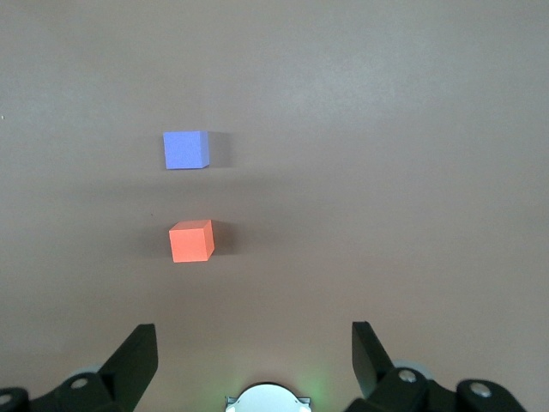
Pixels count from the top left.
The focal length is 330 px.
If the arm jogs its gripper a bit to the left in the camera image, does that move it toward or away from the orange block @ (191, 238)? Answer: Toward
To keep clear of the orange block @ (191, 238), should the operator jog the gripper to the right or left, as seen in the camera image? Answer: Right
